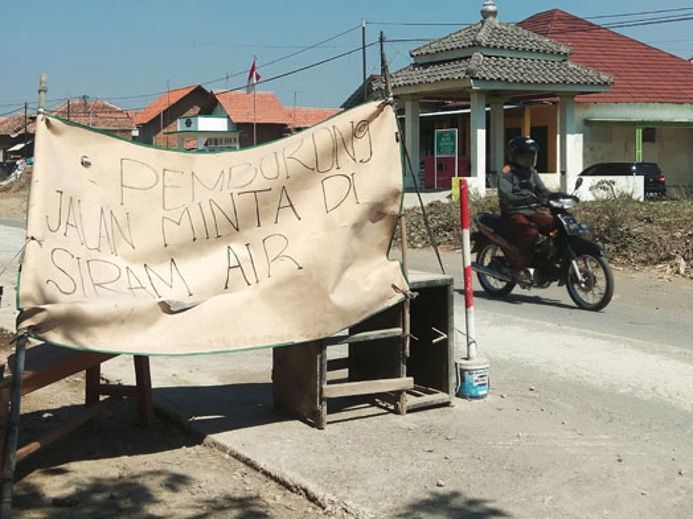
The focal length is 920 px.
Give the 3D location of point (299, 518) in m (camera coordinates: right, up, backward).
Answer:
(-0.23, -1.25, -4.45)

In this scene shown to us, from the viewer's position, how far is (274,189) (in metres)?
5.61

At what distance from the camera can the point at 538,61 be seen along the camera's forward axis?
27983mm

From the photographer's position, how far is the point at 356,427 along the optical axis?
19.1ft

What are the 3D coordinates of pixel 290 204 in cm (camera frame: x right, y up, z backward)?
(-34, 34, -563)

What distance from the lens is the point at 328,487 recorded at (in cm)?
476

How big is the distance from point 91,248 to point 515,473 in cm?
259

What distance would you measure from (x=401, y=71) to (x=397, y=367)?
2364cm

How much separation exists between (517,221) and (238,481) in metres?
6.63

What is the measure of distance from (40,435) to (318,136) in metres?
2.55

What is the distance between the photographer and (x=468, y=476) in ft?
16.2

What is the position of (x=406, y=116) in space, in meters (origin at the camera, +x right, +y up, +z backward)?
(1.89, 4.48, -28.85)

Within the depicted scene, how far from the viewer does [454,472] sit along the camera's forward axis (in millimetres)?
4989

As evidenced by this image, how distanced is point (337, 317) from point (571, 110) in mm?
24785

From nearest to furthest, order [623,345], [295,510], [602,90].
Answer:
1. [295,510]
2. [623,345]
3. [602,90]

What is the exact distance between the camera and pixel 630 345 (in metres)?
8.51

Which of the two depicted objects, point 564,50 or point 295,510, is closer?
point 295,510

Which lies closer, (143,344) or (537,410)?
(143,344)

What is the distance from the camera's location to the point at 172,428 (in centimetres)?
599

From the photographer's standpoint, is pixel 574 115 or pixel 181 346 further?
pixel 574 115

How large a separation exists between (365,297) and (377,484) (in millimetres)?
1247

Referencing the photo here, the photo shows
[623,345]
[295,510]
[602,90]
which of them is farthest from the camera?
[602,90]

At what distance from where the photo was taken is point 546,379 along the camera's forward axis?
23.6 ft
